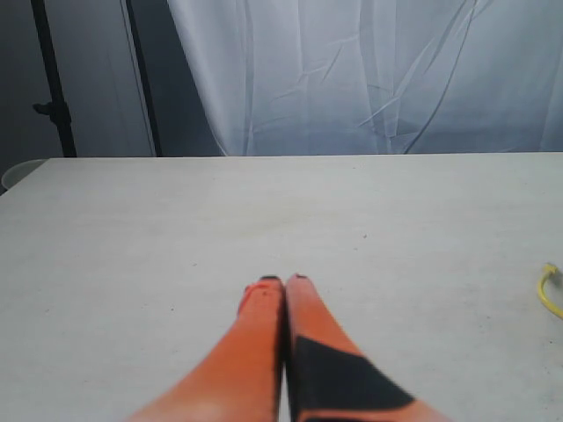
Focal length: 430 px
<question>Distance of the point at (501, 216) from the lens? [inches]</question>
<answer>Around 20.2 in.</answer>
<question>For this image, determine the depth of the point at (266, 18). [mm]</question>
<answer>About 676 mm.</answer>
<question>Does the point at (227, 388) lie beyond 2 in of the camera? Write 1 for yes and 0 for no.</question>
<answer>1</answer>
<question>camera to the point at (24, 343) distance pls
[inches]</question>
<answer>About 14.4 in.</answer>
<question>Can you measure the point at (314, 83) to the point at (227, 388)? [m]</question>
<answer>About 0.690 m.</answer>
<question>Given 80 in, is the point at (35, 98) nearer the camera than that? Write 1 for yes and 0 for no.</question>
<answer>1</answer>
